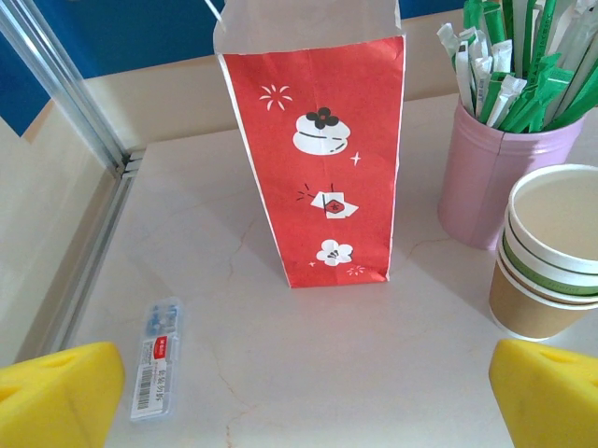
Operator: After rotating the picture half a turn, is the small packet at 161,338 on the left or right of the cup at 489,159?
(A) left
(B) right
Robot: (B)
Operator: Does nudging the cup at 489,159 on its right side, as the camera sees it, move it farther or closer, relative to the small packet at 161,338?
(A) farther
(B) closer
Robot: (B)
